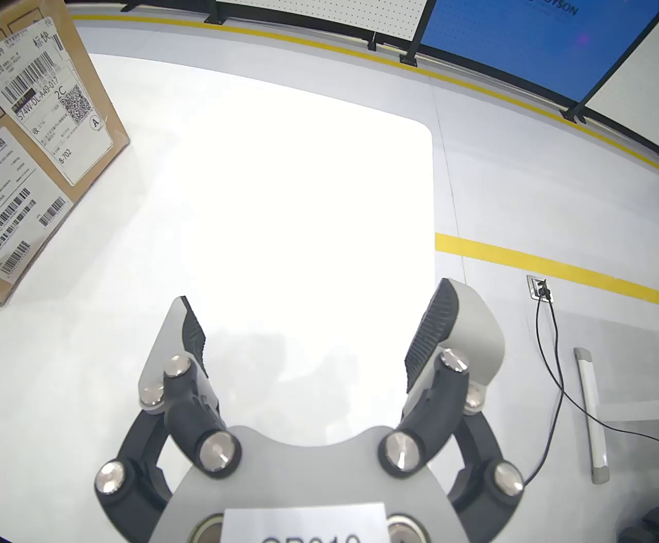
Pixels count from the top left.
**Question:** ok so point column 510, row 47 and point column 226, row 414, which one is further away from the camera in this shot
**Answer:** Point column 510, row 47 is further.

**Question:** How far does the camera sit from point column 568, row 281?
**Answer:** Roughly 109.4 cm from the viewpoint.

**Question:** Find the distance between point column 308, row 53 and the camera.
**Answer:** Roughly 163.4 cm from the viewpoint.

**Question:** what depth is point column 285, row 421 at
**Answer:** It's 19.6 cm away.

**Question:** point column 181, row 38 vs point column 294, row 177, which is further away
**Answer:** Point column 181, row 38, it's more distant.

